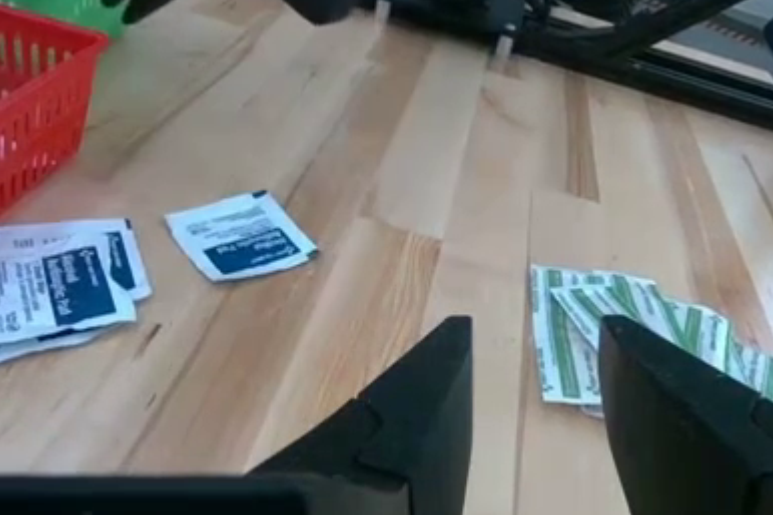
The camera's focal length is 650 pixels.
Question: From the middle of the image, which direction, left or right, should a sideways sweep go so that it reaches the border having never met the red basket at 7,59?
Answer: right

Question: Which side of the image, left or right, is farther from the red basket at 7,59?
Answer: right

